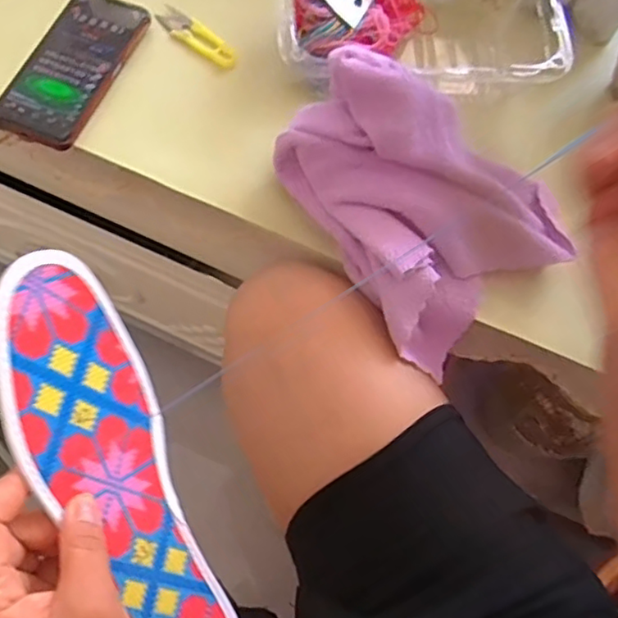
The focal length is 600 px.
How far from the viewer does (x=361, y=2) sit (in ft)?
1.81

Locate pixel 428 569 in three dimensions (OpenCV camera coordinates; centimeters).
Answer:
(8.0, 18.1, 41.5)

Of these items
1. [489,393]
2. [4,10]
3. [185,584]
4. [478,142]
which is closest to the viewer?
[185,584]

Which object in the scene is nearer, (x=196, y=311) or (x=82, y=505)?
(x=82, y=505)

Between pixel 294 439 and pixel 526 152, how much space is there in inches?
16.19

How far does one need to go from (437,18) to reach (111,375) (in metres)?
0.48

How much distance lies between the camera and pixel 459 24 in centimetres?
61.5

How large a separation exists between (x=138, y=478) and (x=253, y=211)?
0.825ft

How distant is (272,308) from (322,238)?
0.222ft

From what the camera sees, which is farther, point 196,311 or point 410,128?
point 196,311

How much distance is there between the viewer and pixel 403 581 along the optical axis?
0.41 m

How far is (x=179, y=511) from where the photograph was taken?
321 millimetres

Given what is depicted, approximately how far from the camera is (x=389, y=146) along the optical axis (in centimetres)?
45.0

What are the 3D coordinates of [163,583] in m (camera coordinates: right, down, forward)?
(-0.078, 0.147, 0.303)

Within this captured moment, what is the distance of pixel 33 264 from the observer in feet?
0.93

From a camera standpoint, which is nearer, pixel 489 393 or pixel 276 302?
pixel 276 302

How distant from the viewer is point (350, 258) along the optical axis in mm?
469

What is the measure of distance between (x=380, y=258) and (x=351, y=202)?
0.05m

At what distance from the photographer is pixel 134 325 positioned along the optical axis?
820 millimetres

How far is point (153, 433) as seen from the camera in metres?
0.32

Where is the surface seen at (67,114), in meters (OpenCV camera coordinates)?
(-0.205, -0.161, 0.500)

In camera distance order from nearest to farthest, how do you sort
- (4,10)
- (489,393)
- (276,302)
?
(276,302), (4,10), (489,393)

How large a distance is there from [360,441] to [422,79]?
10.23 inches
